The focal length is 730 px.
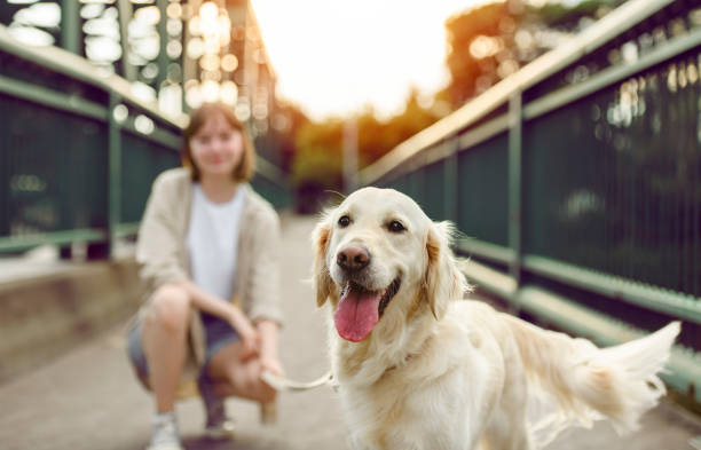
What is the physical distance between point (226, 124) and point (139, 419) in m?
1.64

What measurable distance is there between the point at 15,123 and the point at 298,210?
55.3 meters

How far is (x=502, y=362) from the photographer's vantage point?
8.84ft

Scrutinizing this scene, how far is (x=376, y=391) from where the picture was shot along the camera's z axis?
2482 mm

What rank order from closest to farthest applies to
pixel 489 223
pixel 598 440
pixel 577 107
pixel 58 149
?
pixel 598 440
pixel 577 107
pixel 58 149
pixel 489 223

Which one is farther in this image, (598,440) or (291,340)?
(291,340)

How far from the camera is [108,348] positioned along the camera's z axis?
553 cm

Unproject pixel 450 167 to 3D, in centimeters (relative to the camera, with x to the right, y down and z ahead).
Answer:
(122, -70, 894)

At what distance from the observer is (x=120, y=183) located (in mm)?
7207

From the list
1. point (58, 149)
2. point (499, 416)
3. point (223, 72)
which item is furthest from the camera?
point (223, 72)

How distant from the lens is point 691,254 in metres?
3.33

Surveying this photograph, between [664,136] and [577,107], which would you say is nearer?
[664,136]

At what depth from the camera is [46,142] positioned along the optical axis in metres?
5.48

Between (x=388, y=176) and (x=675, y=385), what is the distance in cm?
1517

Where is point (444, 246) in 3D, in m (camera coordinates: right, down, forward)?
(0.34, 0.08, 2.62)

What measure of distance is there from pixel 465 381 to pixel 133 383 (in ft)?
9.56

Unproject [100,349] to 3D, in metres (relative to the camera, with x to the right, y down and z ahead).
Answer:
(-1.87, 0.93, 5.48)

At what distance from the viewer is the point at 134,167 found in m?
7.71

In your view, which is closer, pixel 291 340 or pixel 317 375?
pixel 317 375

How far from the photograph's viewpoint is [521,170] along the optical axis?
231 inches

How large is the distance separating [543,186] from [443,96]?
49242 millimetres

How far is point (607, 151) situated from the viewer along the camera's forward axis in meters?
4.32

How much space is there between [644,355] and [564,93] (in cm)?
256
